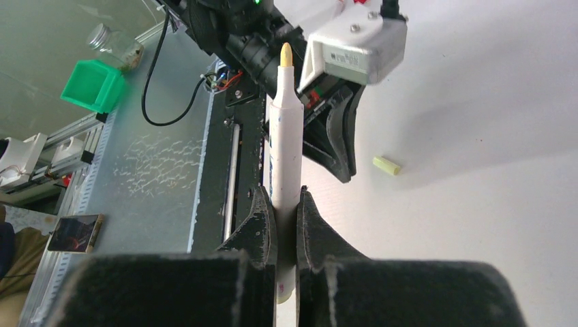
Estimate depth: pixel 519,240. No need to be exact. 262 mm.
the depth at pixel 93,53? No need to be exact. 804 mm.
For this image, determine the depth of pixel 431,248. No need to be exact. 293 mm.
Which is further off, pixel 399,231 or pixel 110,66? Pixel 110,66.
distance from pixel 93,53 to pixel 399,231? No need to be exact. 907 mm.
quick q: pixel 421,54 farther from cam than pixel 133,130? Write 1 for yes and 0 for no. 0
